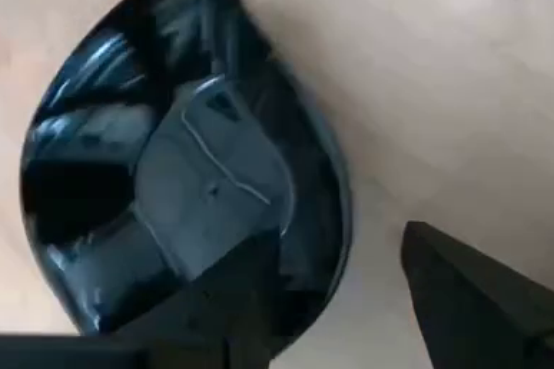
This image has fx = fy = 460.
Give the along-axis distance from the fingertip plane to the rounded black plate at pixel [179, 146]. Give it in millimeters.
Roughly 13 millimeters.
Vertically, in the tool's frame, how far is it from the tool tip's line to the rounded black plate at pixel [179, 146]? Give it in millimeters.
Go 19 millimeters up.
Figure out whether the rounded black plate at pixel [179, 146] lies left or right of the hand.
Pretty sure it's left.
